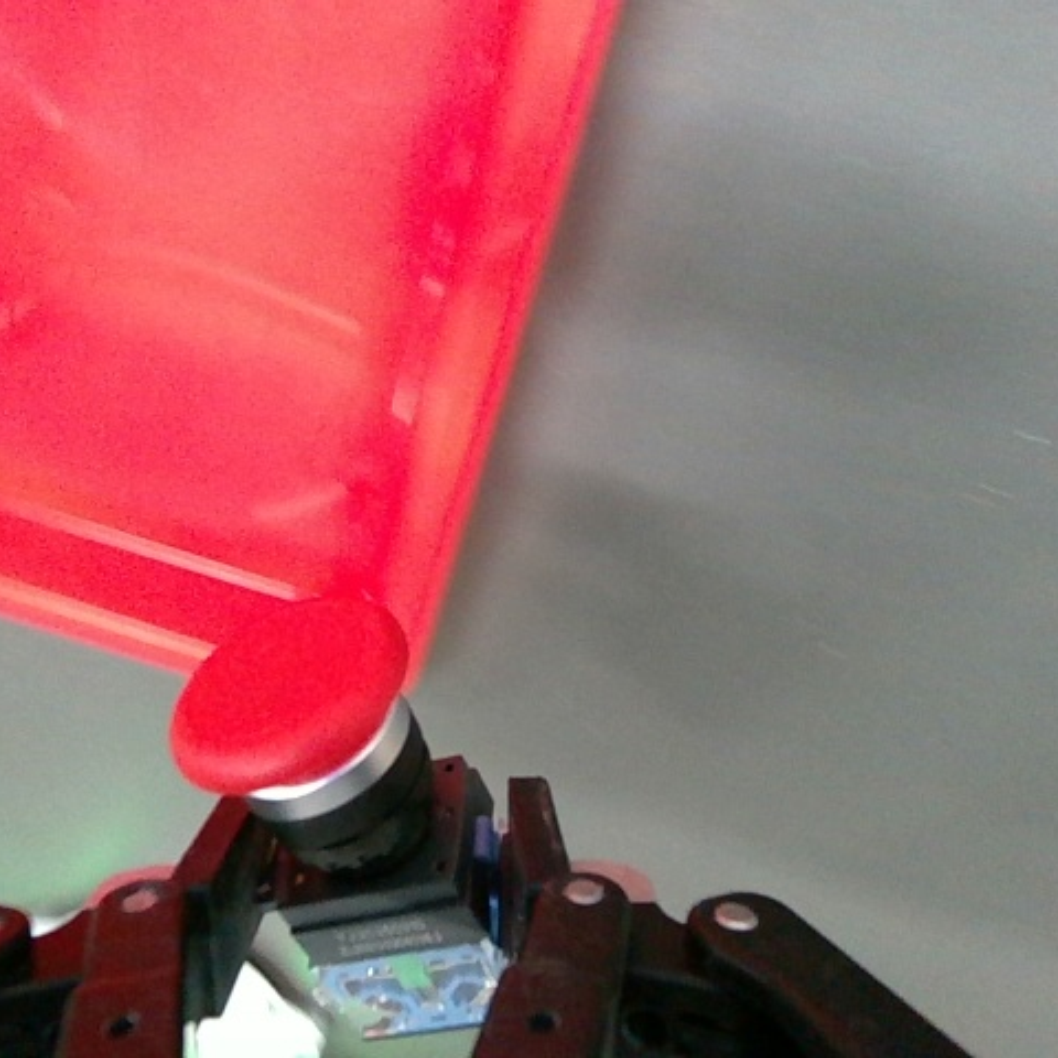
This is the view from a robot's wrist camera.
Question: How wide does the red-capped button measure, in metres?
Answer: 0.037 meters.

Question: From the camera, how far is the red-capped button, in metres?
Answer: 0.122 meters.

